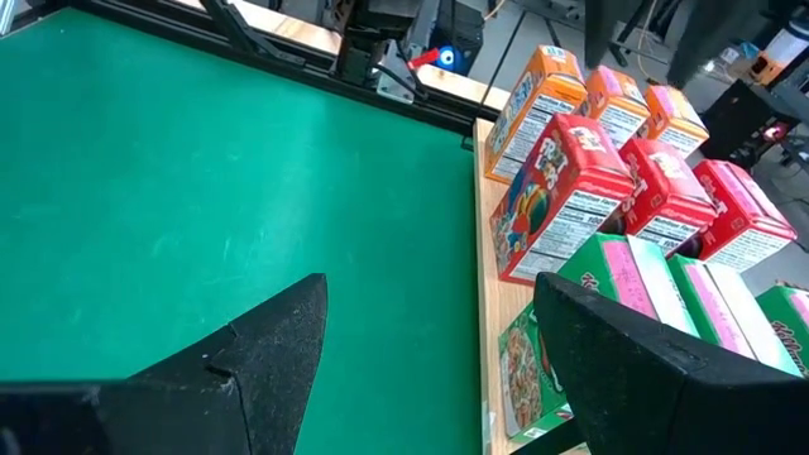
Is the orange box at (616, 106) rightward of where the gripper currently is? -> Yes.
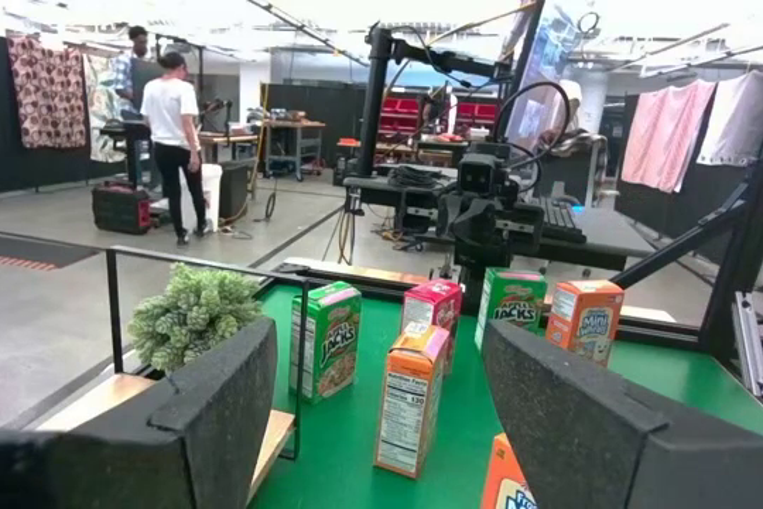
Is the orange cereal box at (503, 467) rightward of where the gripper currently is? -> Yes.
